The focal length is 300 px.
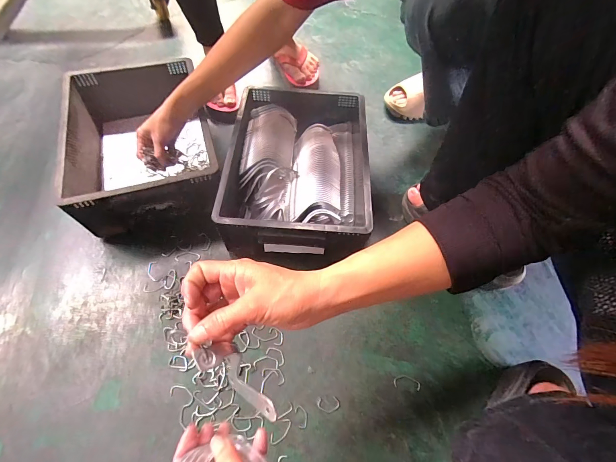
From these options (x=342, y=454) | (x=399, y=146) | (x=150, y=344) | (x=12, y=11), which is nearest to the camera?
(x=342, y=454)

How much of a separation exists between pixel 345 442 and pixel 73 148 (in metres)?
0.64

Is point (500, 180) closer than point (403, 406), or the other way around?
point (500, 180)

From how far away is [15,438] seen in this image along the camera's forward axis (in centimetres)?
40.6

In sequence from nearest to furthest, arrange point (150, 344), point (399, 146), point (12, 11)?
point (150, 344) → point (399, 146) → point (12, 11)

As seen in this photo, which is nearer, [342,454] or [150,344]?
[342,454]

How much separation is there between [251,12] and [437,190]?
1.296ft

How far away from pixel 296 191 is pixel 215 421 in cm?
37.7

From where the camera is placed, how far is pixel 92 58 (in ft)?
2.66

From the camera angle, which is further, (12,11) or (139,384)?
(12,11)

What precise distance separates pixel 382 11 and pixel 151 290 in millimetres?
1118

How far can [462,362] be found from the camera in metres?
0.47

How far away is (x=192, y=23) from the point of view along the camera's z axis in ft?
2.29

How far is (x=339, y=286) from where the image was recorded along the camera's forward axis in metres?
0.25

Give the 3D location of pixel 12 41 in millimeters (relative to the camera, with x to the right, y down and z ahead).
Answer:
(-794, -509, 820)

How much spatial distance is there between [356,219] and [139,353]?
16.27 inches

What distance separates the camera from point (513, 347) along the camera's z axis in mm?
497

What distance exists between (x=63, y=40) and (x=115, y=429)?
0.96 metres

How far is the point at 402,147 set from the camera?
0.71 m

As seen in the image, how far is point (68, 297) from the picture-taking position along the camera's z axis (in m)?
0.51

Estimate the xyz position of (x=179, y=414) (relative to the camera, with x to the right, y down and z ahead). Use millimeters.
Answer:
(-180, 257, 427)

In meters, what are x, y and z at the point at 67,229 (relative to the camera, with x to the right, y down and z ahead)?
(-0.445, -0.003, 0.565)

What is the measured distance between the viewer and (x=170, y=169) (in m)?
0.60
